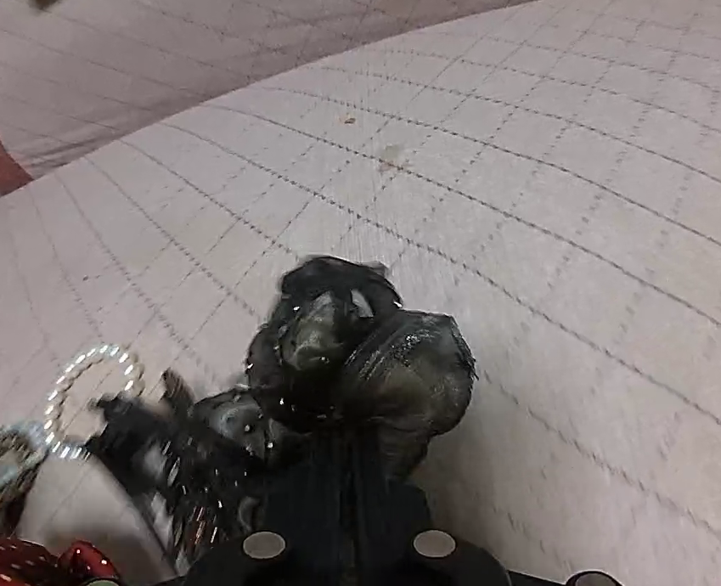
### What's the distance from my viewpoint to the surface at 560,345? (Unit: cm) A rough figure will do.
18

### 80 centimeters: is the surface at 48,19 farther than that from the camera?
No.

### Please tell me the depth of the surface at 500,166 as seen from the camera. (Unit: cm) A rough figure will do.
24

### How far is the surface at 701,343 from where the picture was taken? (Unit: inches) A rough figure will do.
6

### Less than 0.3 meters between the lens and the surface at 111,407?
Yes.

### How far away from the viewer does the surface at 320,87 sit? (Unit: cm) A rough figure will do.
35

